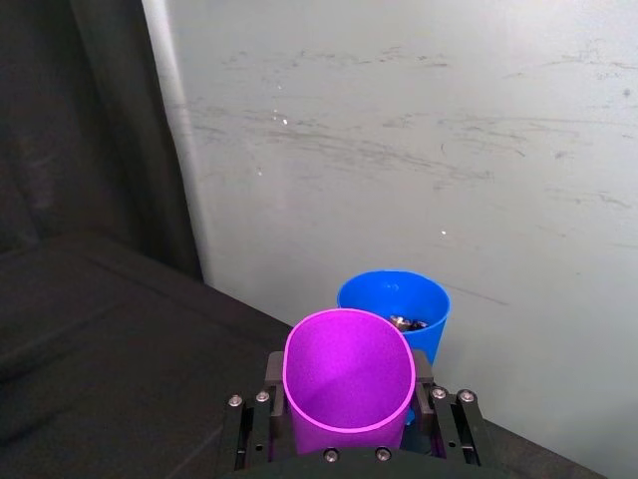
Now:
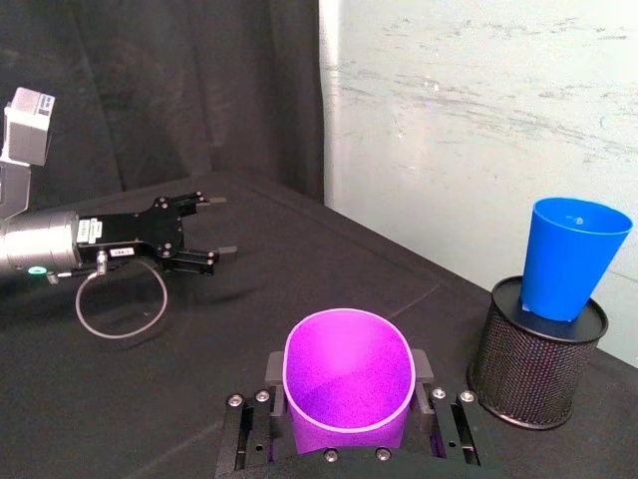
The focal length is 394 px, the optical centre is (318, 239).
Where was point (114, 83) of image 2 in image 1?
out of view
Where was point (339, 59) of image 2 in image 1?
[185, 96]
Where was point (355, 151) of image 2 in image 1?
[219, 193]
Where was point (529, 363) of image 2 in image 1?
out of view
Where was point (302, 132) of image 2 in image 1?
[154, 179]
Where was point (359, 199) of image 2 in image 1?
[233, 243]
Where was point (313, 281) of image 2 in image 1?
[141, 383]
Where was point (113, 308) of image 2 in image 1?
out of view
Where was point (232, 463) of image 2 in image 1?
on the gripper
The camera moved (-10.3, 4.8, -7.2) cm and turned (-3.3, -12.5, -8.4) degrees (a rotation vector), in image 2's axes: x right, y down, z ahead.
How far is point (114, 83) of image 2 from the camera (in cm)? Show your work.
Match in image 1: out of view, so can't triangulate
Depth by eye ≈ 71.2 cm
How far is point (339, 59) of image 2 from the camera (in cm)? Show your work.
Match in image 1: (185, 96)
Lens distortion: small
With the camera's turn undone = (185, 96) rotated by (3.3, 12.5, 8.4) degrees = (296, 65)
Parallax in x = 296 - 339 = -43 px
Pixels from centre = 296 - 318 = -22 px
Depth = (focal length · move right - pixels from centre · move ahead) / parallax = (394 · (-10.3) - (-22) · (-7.2)) / (-43) = (-4058.2 - 158.4) / (-43) = -4216.6 / (-43) = 98.1 cm
